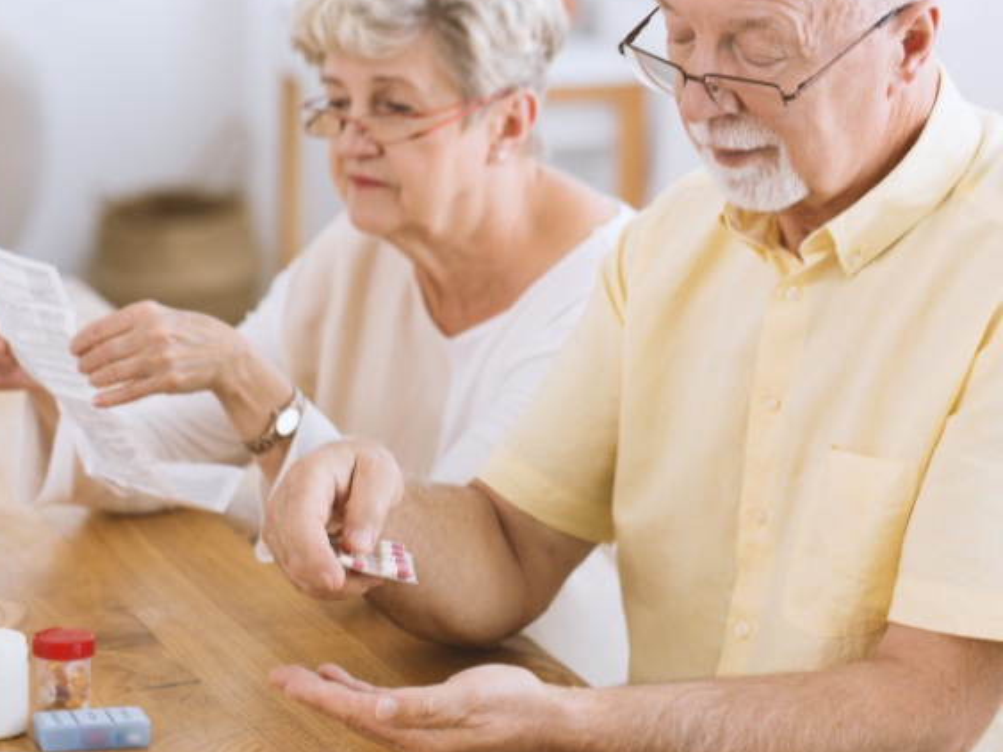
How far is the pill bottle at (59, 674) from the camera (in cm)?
204.6
